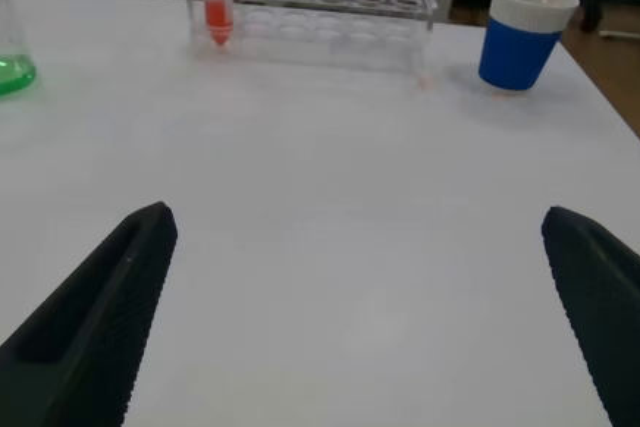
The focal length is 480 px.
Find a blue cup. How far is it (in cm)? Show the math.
Position in the image: (530, 11)
Edge pixels: (487, 29), (555, 42)
Size in pixels = √((555 − 487)² + (42 − 29)²) = 69 px
True size ≈ 6.3 cm
Depth = focal length × true size / size in pixels = 480 × 6.3 / 69 = 43.8 cm
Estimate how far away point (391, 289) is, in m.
0.29
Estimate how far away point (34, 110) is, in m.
0.40
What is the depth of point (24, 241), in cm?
29.5
